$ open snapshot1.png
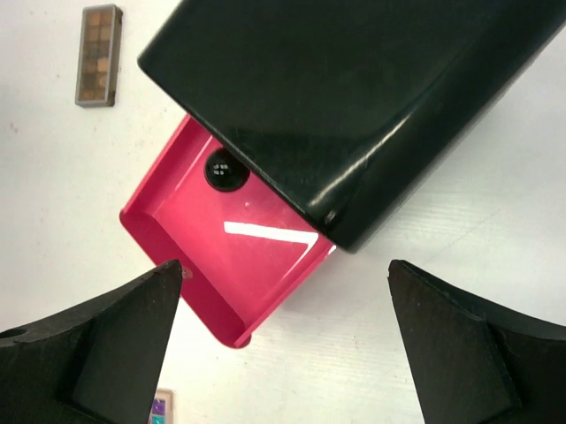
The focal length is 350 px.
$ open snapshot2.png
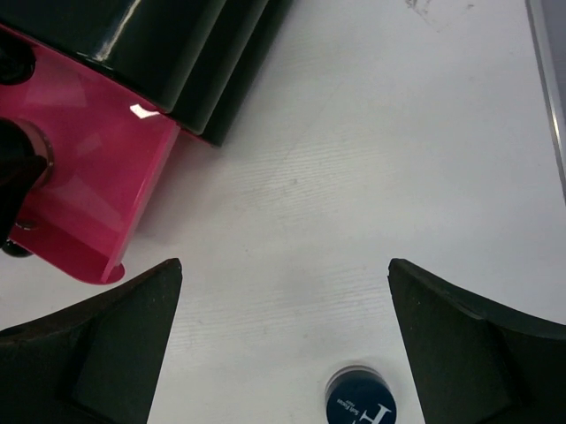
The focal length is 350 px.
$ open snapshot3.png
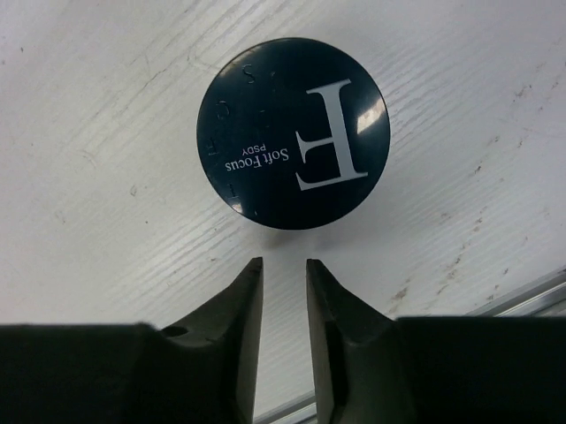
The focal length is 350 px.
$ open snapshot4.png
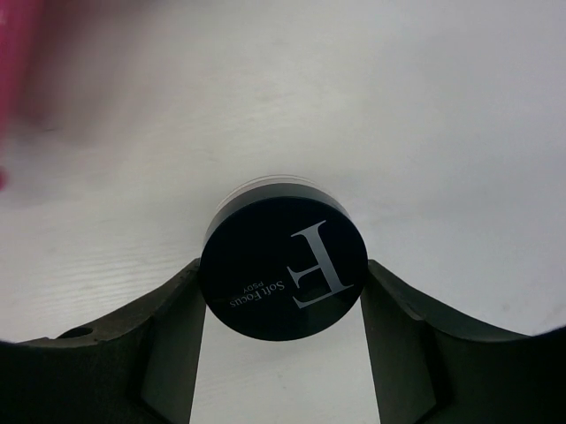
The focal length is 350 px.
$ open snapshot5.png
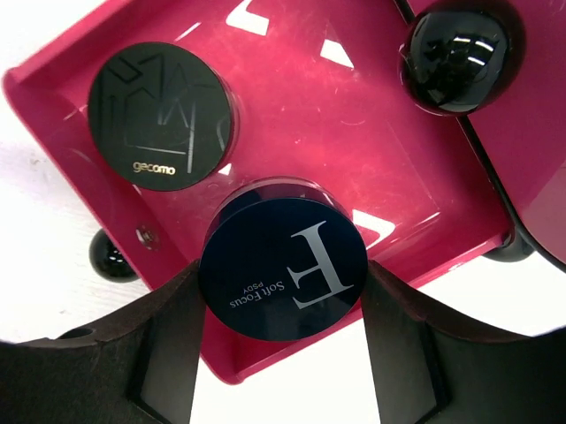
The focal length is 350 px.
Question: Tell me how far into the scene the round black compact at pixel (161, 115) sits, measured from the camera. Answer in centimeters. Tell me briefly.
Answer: Somewhere near 14.7 cm.

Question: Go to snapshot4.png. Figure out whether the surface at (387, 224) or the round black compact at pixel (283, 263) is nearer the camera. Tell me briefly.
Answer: It's the round black compact at pixel (283, 263).

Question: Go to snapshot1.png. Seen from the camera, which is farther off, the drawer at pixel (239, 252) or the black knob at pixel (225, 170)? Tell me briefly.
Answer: It would be the drawer.

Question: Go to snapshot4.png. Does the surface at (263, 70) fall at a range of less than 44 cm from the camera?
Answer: yes

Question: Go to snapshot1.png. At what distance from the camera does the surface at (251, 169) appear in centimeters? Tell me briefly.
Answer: Approximately 19.7 cm.

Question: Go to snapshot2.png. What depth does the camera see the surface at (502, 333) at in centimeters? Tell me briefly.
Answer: The surface at (502, 333) sits about 7.1 cm away.

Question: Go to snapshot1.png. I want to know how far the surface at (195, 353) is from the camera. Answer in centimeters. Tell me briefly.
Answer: Estimated at 39.2 cm.

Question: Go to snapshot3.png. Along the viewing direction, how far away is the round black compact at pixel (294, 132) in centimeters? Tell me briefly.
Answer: 11.5 cm, roughly.

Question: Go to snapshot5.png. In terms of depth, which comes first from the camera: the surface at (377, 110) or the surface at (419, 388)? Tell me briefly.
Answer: That's the surface at (419, 388).

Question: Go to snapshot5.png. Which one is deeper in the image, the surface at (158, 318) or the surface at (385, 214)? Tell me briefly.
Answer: That's the surface at (385, 214).

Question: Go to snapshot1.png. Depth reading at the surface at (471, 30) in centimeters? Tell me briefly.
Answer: 17.1 cm, roughly.

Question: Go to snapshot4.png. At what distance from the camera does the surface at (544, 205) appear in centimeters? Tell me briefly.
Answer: It's 25.2 cm away.

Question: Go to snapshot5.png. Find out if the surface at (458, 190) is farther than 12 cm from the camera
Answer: yes

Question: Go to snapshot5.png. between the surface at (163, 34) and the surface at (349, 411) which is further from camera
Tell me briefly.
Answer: The surface at (349, 411) is deeper.

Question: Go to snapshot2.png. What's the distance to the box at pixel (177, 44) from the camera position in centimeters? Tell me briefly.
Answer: I'd say 17.7 cm.

